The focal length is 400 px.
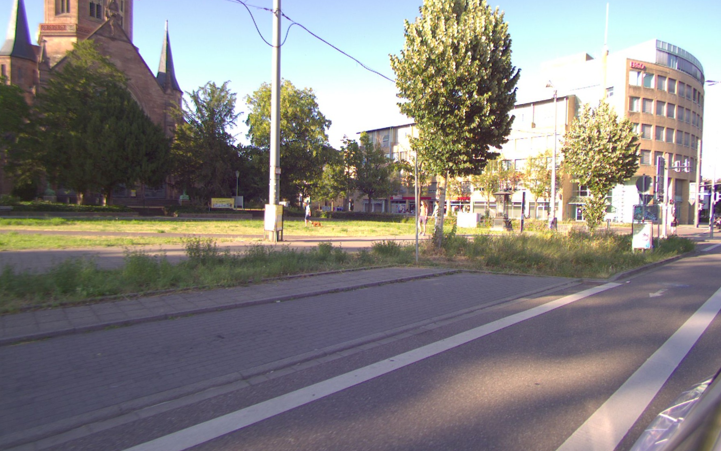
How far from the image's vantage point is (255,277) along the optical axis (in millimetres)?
7385

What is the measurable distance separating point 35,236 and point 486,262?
14135 mm

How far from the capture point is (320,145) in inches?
1623

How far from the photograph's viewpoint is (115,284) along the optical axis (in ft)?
21.1

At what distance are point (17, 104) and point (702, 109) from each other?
8970 centimetres

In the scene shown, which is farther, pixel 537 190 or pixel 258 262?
pixel 537 190

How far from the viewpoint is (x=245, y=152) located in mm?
42981

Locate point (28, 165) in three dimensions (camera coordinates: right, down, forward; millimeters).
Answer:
(-28364, -4973, 33494)

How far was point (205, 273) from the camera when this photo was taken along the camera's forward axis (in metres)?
7.56

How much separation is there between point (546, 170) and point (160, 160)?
5420cm

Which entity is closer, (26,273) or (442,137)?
(26,273)

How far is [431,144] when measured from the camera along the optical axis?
43.5ft

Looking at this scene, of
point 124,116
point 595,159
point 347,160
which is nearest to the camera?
point 595,159

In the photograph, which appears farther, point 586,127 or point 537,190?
point 537,190

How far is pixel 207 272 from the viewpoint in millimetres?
7691

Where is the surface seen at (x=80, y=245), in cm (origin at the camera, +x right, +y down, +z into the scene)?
(-754, 53, 1064)

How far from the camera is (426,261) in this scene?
10767 mm

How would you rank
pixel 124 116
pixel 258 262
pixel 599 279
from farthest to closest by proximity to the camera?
pixel 124 116 > pixel 599 279 > pixel 258 262

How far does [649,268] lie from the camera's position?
39.4ft

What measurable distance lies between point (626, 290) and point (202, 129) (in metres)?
44.3

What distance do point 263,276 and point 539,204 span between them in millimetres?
69958

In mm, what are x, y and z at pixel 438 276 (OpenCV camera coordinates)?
(1751, 1090, 9085)

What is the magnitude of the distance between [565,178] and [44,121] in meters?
69.2
